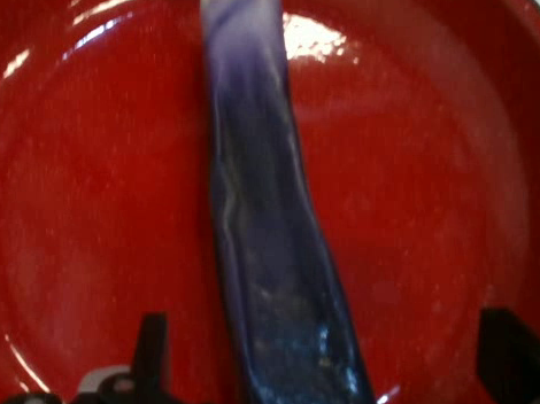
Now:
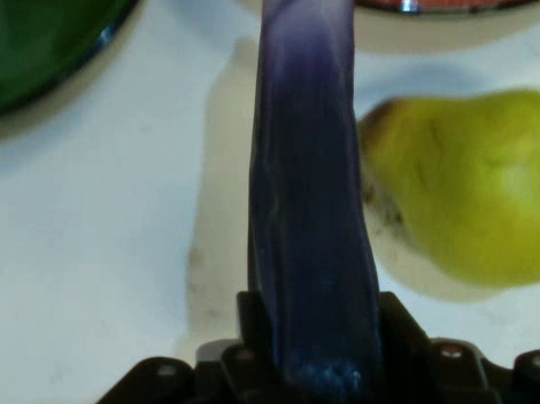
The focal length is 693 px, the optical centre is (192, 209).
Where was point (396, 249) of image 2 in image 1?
out of view
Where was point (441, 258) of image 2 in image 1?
out of view
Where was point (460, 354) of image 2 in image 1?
on the gripper
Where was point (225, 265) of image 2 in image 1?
out of view
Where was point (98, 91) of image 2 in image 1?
out of view
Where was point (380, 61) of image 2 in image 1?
out of view
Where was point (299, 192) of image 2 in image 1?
moved
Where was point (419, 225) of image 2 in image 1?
out of view
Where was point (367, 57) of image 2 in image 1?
out of view
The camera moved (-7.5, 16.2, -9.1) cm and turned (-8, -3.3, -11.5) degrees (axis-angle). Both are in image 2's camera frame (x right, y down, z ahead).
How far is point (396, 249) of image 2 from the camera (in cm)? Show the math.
Same point in image 1: out of view, so can't triangulate
Depth by eye ≈ 31.2 cm
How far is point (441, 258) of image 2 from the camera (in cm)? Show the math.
Same point in image 1: out of view, so can't triangulate
Depth by eye ≈ 27.4 cm
